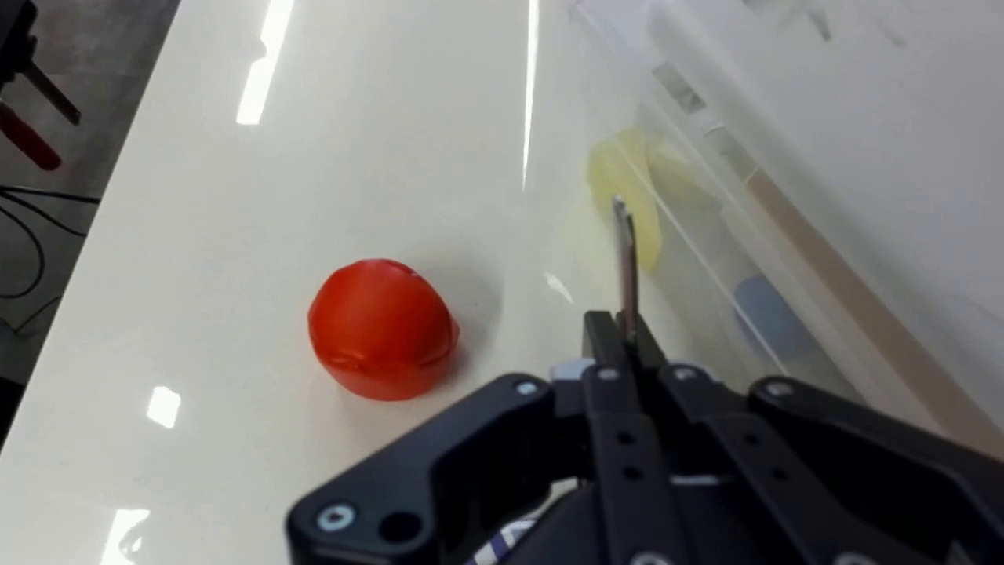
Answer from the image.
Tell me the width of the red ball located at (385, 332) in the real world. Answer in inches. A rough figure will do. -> 2 in
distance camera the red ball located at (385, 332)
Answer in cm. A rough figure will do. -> 21 cm
